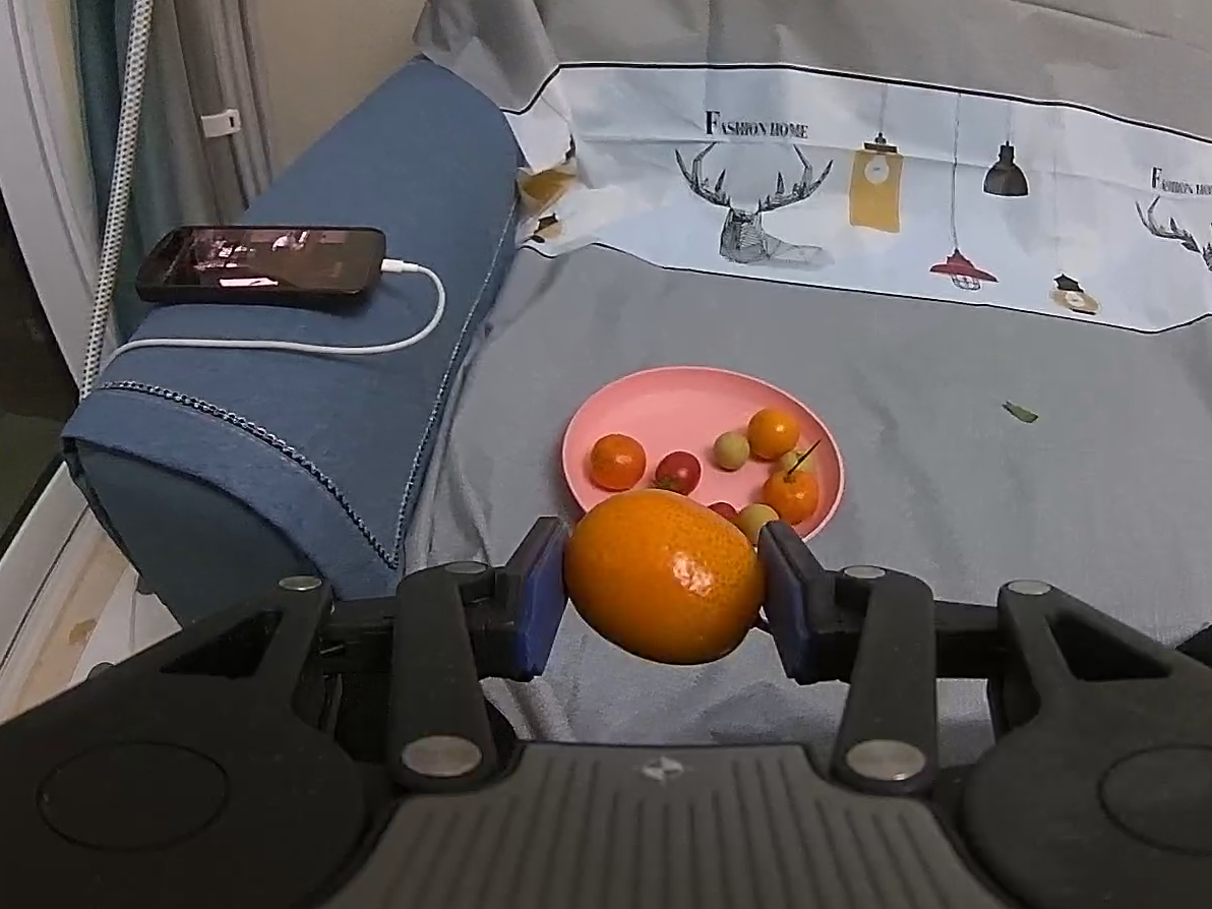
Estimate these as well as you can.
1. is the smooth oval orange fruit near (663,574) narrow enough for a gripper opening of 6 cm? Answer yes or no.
Yes.
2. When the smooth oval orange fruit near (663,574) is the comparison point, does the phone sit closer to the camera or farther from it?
Farther.
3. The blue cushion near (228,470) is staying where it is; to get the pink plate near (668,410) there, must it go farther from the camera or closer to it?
Closer.
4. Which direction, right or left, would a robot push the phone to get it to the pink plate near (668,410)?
Right.
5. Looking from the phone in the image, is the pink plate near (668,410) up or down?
Down.
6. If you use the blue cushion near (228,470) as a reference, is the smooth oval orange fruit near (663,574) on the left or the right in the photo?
Right.
